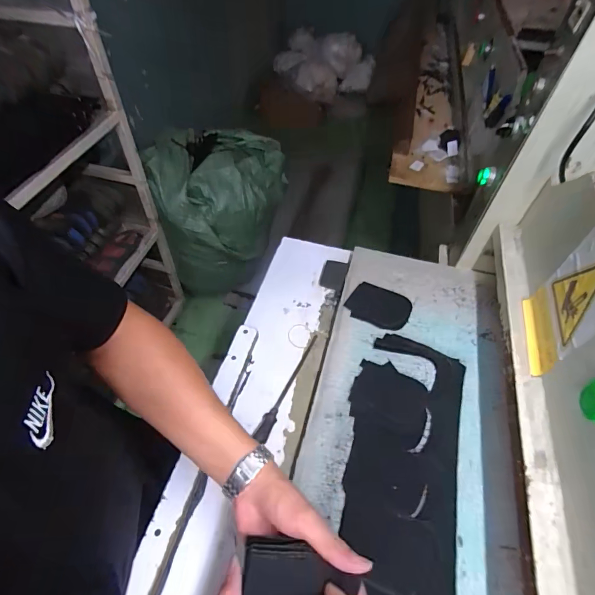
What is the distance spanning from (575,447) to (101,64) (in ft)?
4.245

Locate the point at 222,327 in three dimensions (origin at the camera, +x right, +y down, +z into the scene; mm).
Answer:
(-422, 163, 2030)

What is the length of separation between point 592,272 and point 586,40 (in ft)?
0.969

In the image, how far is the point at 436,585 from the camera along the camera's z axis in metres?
0.435

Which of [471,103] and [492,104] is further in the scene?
[471,103]

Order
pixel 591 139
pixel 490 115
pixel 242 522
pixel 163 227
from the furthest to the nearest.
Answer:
pixel 163 227, pixel 490 115, pixel 591 139, pixel 242 522

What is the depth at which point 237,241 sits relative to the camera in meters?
1.427

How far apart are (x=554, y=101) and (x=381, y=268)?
37.1 centimetres

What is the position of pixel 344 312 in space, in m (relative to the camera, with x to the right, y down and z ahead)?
(0.085, 0.025, 0.686)

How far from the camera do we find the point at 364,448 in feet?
1.753

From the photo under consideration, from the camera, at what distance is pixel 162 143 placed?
136.4 centimetres

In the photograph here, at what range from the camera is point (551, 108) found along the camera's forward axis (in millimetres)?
562

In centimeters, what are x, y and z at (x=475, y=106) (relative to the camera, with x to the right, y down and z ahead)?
(50.6, -54.7, 105.3)

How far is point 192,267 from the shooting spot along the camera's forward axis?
167.6 centimetres

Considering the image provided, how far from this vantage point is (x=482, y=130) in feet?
3.096

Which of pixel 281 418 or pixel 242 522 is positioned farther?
pixel 281 418

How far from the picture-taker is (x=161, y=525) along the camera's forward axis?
1.569 feet

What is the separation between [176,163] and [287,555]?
132.2 centimetres

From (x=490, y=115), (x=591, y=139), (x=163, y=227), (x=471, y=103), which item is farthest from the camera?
(x=163, y=227)

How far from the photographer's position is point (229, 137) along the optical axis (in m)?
1.467

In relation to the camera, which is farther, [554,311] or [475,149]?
[475,149]

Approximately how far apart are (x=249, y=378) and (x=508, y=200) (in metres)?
0.585

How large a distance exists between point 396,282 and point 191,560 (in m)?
0.559
